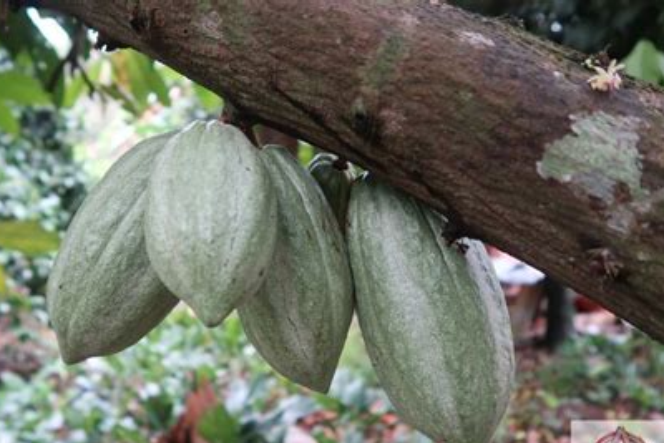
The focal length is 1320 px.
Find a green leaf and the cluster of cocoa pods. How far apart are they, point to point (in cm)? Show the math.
Green leaf: pixel (17, 236), depth: about 148.2 cm
Cluster of cocoa pods: pixel (288, 274), depth: about 74.6 cm
Difference in the image plane: about 30.9 cm
Depth difference = 148.2 - 74.6 = 73.6 cm
Distance = sqrt(difference in the image plane^2 + depth difference^2) = sqrt(30.9^2 + 73.6^2) = 79.8 cm
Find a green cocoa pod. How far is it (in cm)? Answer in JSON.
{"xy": [430, 321], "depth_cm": 73.0}
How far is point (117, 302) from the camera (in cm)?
76.1
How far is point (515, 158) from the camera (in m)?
0.66
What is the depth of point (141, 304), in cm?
76.6
